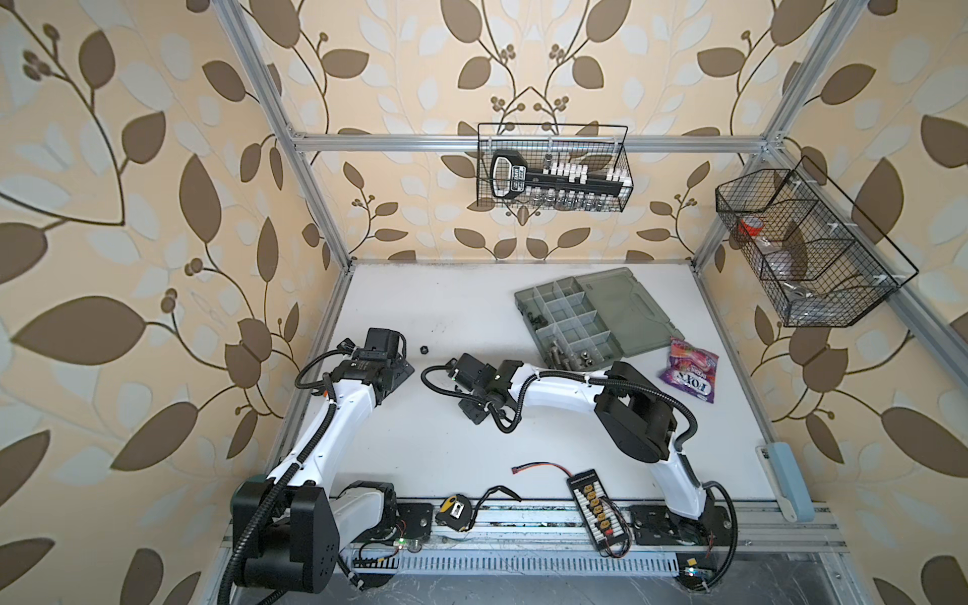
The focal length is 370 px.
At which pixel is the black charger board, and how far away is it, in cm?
(590, 495), 77.1 cm
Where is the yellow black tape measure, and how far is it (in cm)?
(456, 506), 74.9 cm
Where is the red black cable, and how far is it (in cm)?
(519, 467), 82.6 cm
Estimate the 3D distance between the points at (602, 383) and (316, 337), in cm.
90.0
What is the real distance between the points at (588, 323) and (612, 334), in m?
0.09
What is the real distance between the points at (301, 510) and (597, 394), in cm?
40.2
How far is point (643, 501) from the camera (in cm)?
78.7
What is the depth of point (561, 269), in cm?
121.6
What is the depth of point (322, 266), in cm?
116.4
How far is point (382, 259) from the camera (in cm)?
127.3
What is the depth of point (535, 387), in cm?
62.4
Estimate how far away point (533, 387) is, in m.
0.62
